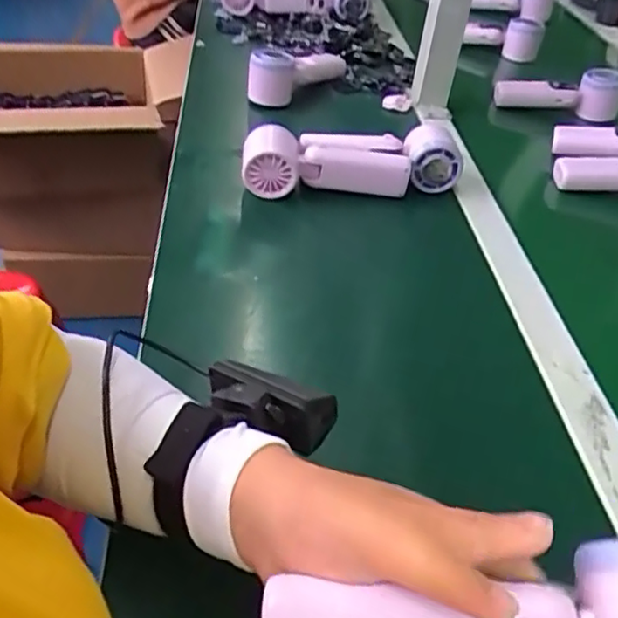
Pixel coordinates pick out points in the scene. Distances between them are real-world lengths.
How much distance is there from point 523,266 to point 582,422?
0.182 meters

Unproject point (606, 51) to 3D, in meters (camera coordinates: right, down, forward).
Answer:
(0.564, -0.489, 1.208)

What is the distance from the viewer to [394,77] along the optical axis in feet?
2.931

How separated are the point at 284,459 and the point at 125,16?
1.601 m

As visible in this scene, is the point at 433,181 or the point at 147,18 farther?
the point at 147,18

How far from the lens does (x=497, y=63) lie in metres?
1.130

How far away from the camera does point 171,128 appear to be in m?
1.200

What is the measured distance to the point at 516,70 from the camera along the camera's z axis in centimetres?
108.4

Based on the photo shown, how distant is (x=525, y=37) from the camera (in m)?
1.033

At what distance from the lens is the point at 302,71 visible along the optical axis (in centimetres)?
84.2

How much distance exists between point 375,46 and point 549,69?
28.7 centimetres

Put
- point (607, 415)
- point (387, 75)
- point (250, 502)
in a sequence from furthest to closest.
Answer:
1. point (387, 75)
2. point (607, 415)
3. point (250, 502)

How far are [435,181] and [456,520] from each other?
49.7cm

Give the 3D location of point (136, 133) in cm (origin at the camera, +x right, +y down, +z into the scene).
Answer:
(-34.6, -35.3, 127.8)

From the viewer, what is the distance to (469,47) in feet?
3.509

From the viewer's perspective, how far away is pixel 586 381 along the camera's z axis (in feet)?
1.573

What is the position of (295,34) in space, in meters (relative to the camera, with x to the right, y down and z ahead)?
(-0.022, -0.442, 1.024)

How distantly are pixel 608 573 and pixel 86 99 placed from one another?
4.748 feet

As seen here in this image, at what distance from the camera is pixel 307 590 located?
0.226m

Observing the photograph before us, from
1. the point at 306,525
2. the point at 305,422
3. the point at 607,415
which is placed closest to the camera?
the point at 306,525

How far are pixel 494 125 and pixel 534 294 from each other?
1.448 ft

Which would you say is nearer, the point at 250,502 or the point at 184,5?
the point at 250,502

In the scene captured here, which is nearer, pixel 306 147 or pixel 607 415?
pixel 607 415
